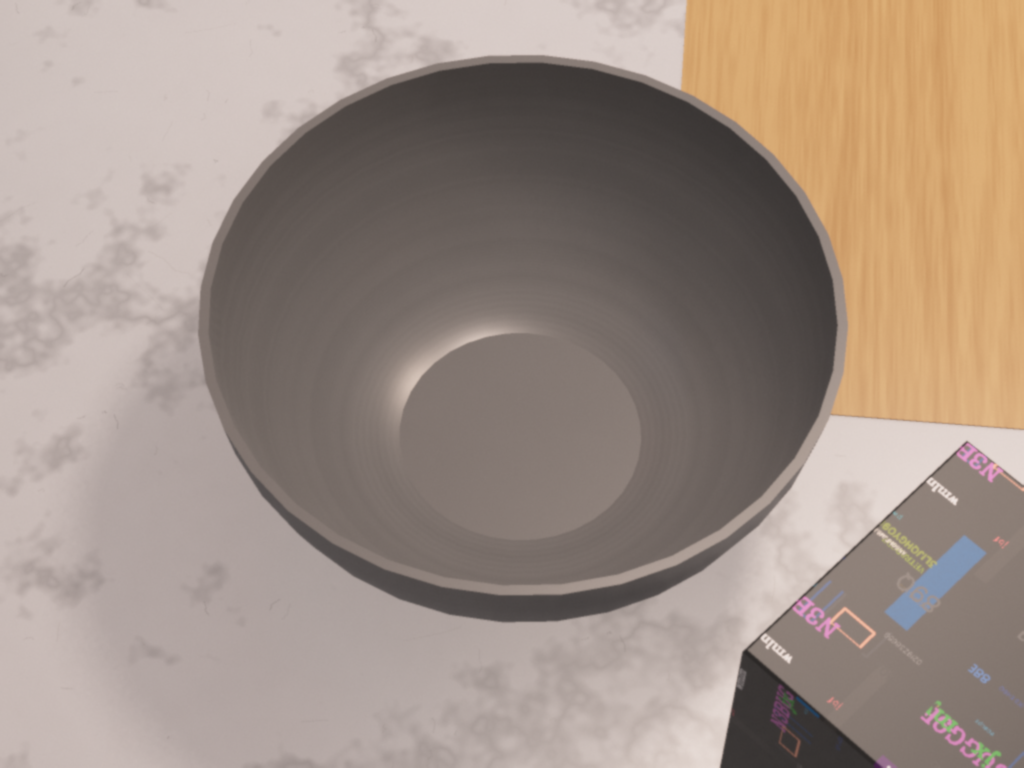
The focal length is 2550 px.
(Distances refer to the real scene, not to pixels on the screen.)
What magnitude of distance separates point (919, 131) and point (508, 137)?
0.15 m

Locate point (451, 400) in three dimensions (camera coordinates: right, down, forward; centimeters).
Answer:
(-1.9, 0.5, 80.1)

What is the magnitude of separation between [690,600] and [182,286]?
7.77 inches

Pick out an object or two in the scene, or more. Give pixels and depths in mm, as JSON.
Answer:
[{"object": "bowl", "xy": [522, 335], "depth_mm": 814}]

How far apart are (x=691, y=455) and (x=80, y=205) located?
8.79 inches

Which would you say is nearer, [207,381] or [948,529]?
[948,529]

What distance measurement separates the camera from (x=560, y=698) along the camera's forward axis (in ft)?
2.47

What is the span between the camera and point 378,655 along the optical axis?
75.9 centimetres

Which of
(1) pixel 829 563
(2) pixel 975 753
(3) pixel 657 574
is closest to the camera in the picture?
(2) pixel 975 753

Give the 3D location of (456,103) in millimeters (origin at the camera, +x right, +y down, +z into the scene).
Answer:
(-17, -87, 793)

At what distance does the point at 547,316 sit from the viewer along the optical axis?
816 mm

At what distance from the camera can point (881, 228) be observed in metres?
0.84

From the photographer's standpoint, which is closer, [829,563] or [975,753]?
[975,753]

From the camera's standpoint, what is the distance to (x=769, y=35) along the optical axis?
0.89 metres

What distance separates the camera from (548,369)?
31.80 inches

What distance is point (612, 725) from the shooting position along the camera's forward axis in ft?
2.45

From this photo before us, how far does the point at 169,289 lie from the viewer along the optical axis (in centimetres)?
82.8

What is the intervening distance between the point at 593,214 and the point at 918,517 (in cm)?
27.9
